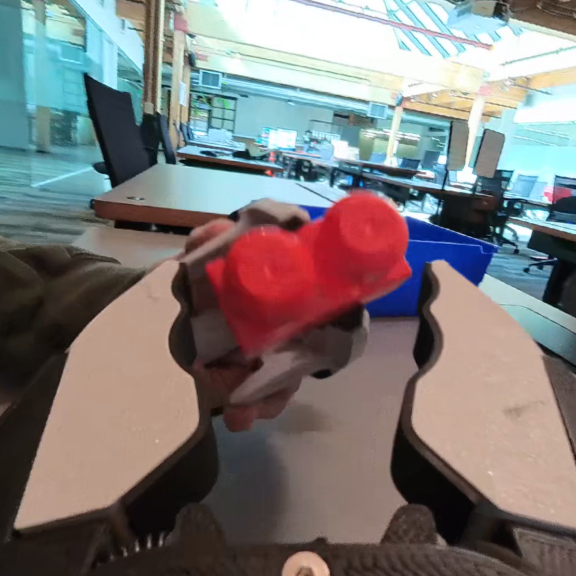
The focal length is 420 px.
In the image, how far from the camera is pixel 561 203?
4.215 meters

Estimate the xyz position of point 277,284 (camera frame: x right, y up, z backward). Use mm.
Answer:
(-3, 1, -116)

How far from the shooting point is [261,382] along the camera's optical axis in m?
0.169

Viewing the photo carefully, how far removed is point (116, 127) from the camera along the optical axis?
1.340 m

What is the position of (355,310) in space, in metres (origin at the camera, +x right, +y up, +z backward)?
(0.023, -0.008, -0.141)

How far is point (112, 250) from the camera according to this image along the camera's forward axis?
62.4 centimetres

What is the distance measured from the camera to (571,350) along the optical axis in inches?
19.75

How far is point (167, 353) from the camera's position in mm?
90

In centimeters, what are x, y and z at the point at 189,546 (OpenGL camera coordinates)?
(-1.3, -3.4, -5.5)

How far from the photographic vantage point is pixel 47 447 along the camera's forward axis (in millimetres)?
71

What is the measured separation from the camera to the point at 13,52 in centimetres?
467.1

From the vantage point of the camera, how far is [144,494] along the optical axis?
2.54 inches
